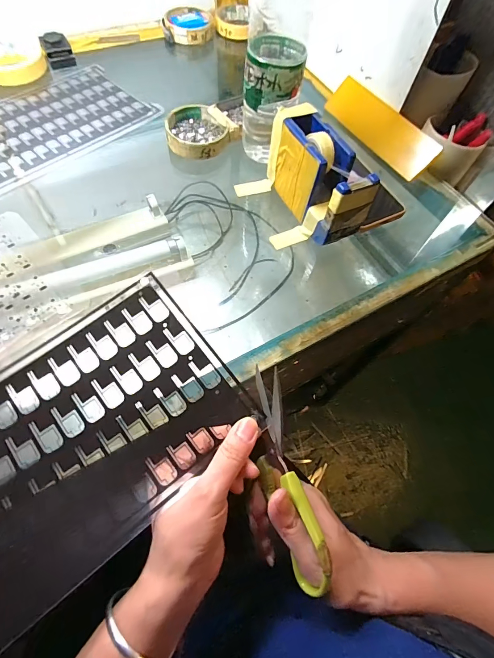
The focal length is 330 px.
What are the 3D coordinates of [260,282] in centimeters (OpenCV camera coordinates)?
(2.2, -7.8, 55.3)

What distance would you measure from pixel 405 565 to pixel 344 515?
31.30 inches

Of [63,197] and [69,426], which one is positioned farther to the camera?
[63,197]

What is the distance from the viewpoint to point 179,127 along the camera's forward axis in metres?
0.449

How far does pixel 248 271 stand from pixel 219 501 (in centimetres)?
40.7

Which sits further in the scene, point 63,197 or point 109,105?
point 63,197

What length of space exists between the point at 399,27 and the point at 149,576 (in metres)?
0.611

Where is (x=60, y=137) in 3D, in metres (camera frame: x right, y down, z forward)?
(-0.244, -0.251, 0.429)

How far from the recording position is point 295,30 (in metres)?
0.523

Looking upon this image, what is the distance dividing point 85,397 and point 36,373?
42 mm

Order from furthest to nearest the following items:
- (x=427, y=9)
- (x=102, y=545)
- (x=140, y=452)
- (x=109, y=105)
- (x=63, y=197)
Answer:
(x=63, y=197) → (x=109, y=105) → (x=427, y=9) → (x=140, y=452) → (x=102, y=545)

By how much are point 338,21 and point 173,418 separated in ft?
1.908

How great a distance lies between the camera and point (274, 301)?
1.774 feet

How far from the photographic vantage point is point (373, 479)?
3.297 ft

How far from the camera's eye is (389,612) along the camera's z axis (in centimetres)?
23.5

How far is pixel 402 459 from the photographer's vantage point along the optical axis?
3.462 feet

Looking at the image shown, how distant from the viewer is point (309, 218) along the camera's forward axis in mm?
363

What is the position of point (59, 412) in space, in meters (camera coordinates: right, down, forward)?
(-0.139, 0.062, 0.244)

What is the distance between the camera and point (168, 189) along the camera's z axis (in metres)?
0.627

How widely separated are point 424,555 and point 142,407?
0.253 meters

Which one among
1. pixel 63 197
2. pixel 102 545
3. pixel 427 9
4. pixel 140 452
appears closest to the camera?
pixel 102 545

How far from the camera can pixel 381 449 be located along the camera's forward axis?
1.049 metres

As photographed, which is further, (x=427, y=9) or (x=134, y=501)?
(x=427, y=9)
